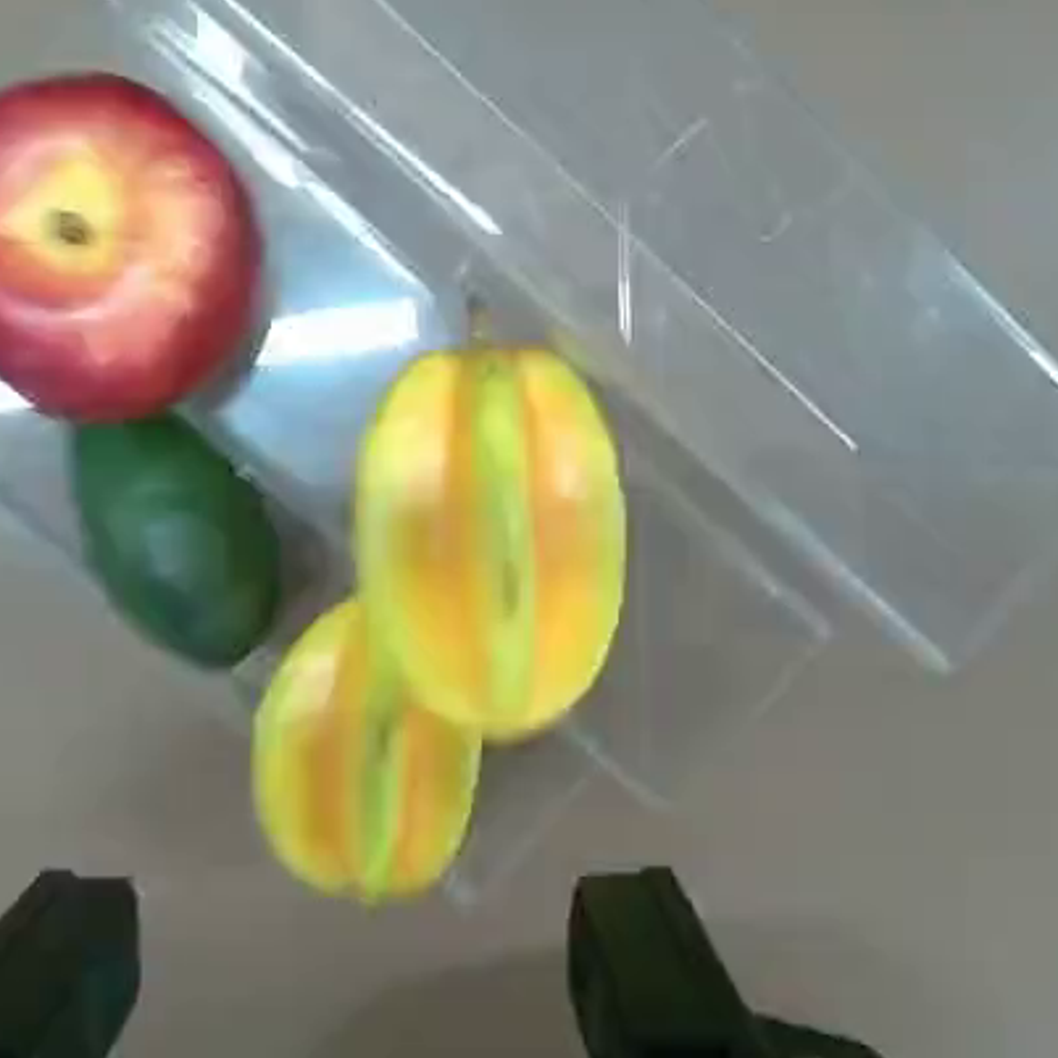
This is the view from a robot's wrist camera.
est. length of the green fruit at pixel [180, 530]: 9 cm
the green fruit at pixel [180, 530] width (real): 5 cm
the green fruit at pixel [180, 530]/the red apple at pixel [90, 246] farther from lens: the green fruit
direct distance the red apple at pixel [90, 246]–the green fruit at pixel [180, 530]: 10 cm
